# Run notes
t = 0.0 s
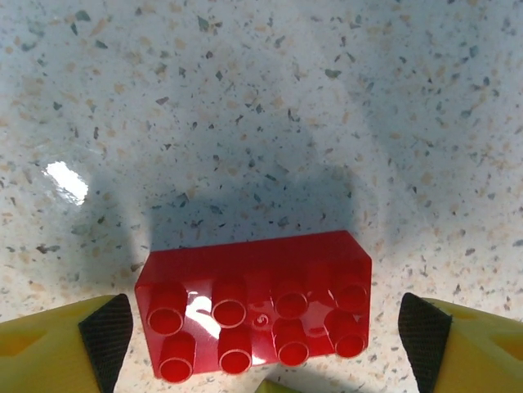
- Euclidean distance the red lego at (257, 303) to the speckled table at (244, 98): 0.056 metres
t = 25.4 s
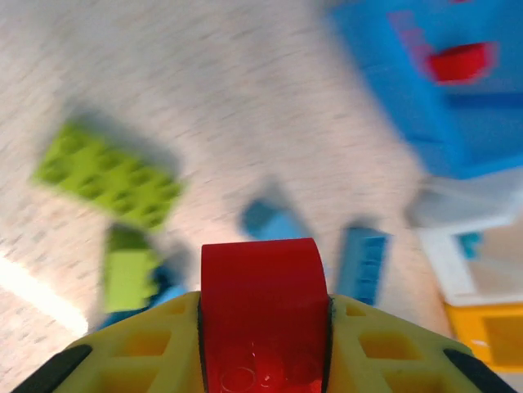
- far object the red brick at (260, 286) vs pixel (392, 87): pixel (392, 87)
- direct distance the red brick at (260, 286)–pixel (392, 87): 0.167 metres
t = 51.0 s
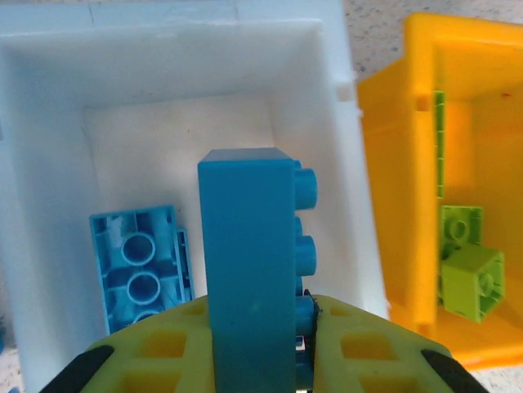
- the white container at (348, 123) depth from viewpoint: 0.114 metres
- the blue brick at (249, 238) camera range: 0.063 metres
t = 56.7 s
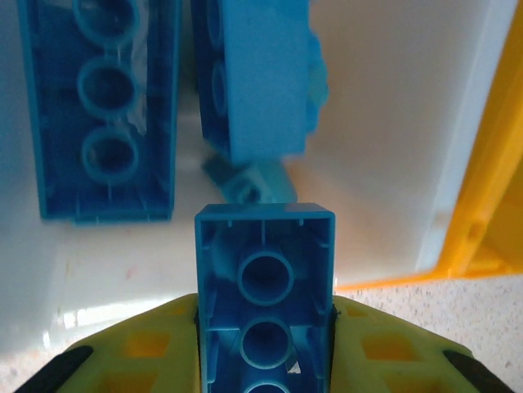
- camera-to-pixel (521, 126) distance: 0.089 metres
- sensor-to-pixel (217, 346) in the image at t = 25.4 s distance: 0.078 metres
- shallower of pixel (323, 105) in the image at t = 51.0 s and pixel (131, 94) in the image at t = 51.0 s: pixel (323, 105) in the image at t = 51.0 s
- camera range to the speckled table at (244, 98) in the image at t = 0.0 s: 0.087 metres
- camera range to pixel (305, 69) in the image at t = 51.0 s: 0.125 metres
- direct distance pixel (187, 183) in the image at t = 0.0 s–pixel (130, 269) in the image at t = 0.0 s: 0.033 metres
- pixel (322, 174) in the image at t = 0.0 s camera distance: 0.096 metres
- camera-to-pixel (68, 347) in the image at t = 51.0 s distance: 0.101 metres
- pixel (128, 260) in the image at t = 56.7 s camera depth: 0.140 metres
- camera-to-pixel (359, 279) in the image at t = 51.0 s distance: 0.117 metres
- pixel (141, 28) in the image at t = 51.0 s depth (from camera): 0.099 metres
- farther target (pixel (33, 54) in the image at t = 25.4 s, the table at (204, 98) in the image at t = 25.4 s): the table at (204, 98) in the image at t = 25.4 s
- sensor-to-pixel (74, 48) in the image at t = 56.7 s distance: 0.073 metres
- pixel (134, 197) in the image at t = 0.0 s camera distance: 0.092 metres
